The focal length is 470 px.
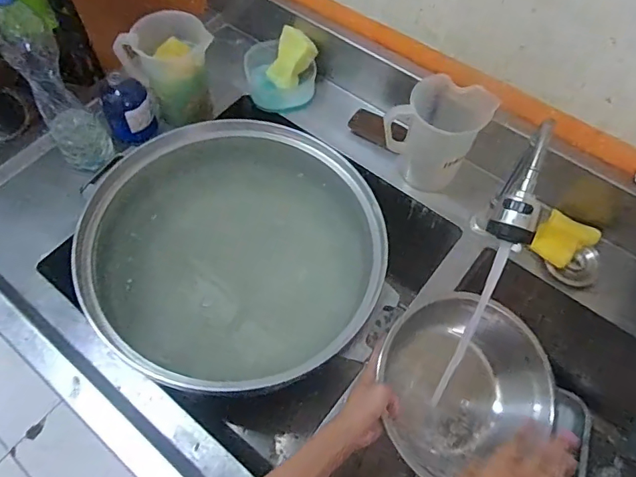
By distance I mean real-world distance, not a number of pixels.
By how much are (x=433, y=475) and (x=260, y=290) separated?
42.4cm

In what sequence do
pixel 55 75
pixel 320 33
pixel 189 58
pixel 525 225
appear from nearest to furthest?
pixel 525 225 < pixel 55 75 < pixel 189 58 < pixel 320 33

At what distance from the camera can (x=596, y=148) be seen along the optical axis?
713 mm

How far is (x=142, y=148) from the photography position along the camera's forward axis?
2.548 feet

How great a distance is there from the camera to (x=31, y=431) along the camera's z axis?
1.34 meters

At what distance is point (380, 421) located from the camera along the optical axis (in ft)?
1.76

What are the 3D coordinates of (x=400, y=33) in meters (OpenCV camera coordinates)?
(0.138, -0.343, 0.787)

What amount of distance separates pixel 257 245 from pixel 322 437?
1.344 feet

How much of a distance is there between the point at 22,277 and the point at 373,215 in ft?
1.84

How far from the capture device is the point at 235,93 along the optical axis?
0.92 metres

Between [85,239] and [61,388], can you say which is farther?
[85,239]

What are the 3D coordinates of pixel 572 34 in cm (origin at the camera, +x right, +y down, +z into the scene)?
(33.0, -26.5, 61.9)

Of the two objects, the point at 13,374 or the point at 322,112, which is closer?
the point at 322,112

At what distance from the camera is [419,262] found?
821 millimetres

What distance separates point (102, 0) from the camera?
2.863 ft

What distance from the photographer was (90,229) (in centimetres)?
71.6

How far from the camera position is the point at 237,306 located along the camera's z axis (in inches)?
32.79

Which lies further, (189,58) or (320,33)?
(320,33)

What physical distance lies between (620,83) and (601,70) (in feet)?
0.10

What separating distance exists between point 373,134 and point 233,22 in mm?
431

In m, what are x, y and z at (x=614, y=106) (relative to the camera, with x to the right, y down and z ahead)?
(0.407, -0.182, 0.659)

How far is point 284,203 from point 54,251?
15.17 inches

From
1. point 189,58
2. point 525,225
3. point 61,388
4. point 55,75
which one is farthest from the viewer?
point 189,58
